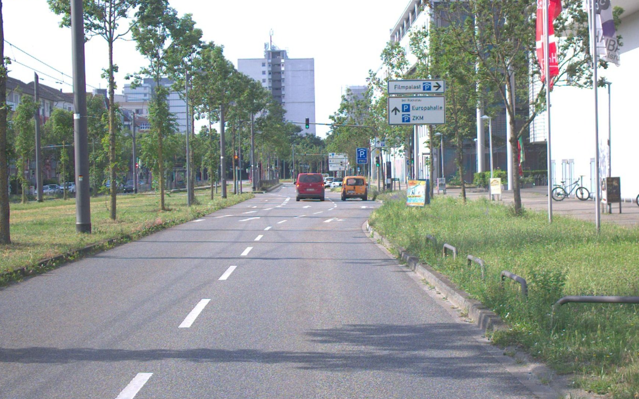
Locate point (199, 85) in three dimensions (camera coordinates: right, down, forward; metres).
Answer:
(-5.79, -5.48, 61.32)

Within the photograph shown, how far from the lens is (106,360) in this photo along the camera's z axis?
10.7 meters

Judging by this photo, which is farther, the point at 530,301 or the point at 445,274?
the point at 445,274

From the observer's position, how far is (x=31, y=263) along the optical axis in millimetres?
19681

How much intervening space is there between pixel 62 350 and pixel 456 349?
355cm

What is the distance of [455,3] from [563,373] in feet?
85.8

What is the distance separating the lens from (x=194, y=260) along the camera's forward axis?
2360 centimetres

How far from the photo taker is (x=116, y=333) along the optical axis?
12619 millimetres

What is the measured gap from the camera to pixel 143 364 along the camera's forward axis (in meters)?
10.4

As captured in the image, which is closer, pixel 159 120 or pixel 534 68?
pixel 534 68

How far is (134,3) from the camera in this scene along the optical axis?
3716 cm

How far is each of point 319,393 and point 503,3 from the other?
95.2 feet

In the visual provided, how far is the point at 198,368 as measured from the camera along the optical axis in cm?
1021

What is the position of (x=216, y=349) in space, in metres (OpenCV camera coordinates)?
(-0.91, 1.32, 11.26)

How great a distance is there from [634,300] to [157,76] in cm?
3794

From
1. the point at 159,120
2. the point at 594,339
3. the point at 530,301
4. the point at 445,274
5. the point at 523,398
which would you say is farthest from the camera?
the point at 159,120

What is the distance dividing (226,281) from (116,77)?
759 inches

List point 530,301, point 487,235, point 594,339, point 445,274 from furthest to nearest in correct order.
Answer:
1. point 487,235
2. point 445,274
3. point 530,301
4. point 594,339

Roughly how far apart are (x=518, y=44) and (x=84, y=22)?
13.0 m

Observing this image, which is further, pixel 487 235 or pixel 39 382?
pixel 487 235

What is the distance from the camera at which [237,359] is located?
10735 mm

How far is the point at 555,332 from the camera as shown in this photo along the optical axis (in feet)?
37.2

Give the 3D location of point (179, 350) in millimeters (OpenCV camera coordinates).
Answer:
(-1242, 1334, 11282)
